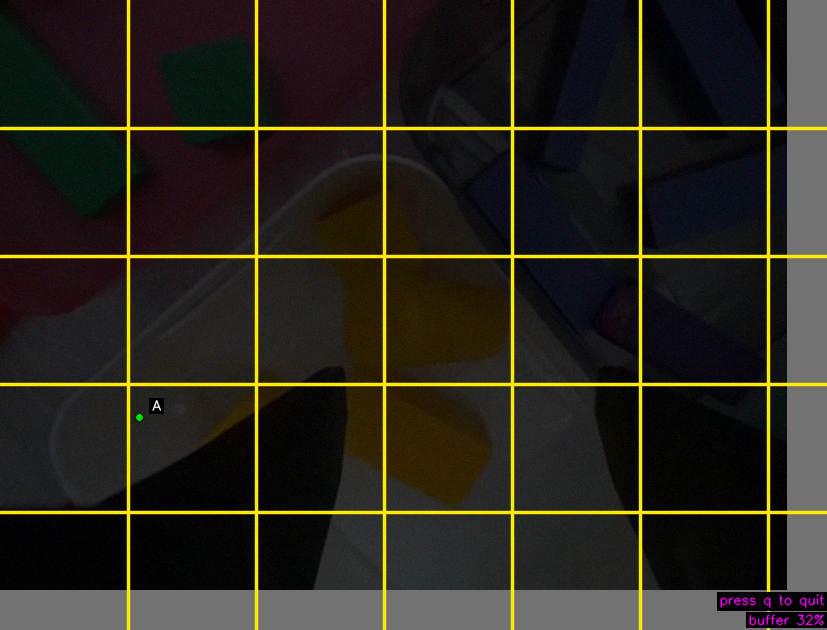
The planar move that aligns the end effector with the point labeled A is 4.3 inches to the left and 2.0 inches down.
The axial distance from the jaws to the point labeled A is 2.7 inches.
